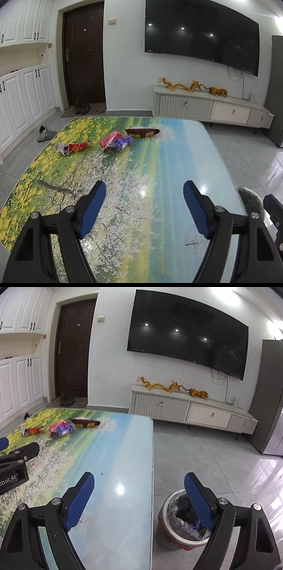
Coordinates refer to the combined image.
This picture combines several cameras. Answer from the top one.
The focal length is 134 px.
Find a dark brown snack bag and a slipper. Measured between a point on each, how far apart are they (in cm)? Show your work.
Dark brown snack bag: at (142, 132), depth ≈ 41.8 cm
Slipper: at (45, 134), depth ≈ 124.1 cm
Gap in the image plane ≈ 115.6 cm
Depth gap = 124.1 - 41.8 = 82.3 cm
Straight-line distance = √(gap in the image plane² + depth gap²) = √(115.6² + 82.3²) = 141.9 cm
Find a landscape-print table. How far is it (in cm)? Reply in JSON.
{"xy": [168, 165], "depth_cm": 33.0}
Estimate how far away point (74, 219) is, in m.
0.065
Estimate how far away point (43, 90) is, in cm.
154.9
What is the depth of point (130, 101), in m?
1.609
